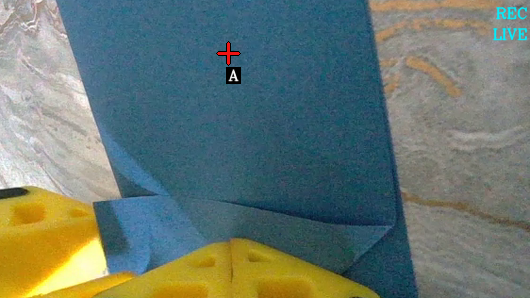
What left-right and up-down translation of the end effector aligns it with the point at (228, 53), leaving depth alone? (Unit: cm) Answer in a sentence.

Centering the claw on the point at (228, 53) means moving it 0.1 centimeters left and 5.2 centimeters up.

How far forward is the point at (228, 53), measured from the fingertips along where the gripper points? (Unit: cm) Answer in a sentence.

Only counting the approach direction, the point at (228, 53) is forward of the fingertip plane by 0.6 centimeters.

